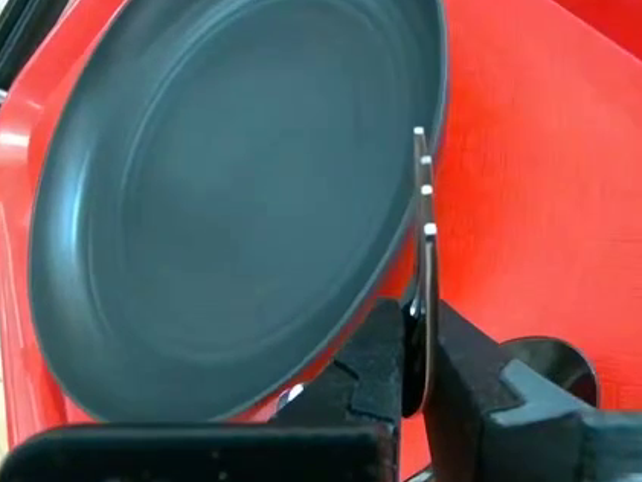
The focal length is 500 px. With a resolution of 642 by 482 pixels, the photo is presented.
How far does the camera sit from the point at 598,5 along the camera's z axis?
163 mm

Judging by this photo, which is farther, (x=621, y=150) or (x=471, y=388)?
(x=621, y=150)

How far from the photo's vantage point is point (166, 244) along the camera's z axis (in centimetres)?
26.2

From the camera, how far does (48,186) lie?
295mm

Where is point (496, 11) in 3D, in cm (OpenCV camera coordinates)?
(7.2, -9.4, 19.5)

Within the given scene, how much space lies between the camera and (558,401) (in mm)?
61

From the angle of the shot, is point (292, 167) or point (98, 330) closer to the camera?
point (292, 167)

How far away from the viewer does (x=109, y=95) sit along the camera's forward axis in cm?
30.0

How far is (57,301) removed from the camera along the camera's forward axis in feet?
0.877

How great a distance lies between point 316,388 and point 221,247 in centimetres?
17.9

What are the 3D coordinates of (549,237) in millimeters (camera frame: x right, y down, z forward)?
(77, -1, 161)

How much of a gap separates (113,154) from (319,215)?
6.04 inches

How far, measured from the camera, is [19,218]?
1.221 feet

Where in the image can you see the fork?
(421,186)

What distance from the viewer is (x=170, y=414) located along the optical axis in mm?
198

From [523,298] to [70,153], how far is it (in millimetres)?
263

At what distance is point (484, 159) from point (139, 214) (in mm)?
188
